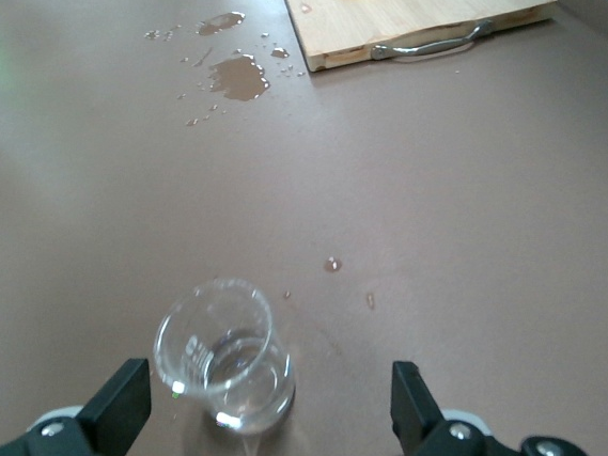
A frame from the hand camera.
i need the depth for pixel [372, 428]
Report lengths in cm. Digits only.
18.5
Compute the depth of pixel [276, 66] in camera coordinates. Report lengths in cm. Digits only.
42.0
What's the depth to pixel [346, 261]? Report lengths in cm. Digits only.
24.7
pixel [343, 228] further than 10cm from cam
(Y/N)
Y.
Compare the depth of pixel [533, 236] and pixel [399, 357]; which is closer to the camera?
pixel [399, 357]
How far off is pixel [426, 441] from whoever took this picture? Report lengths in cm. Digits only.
10.2
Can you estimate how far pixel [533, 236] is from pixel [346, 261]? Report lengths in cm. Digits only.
10.8
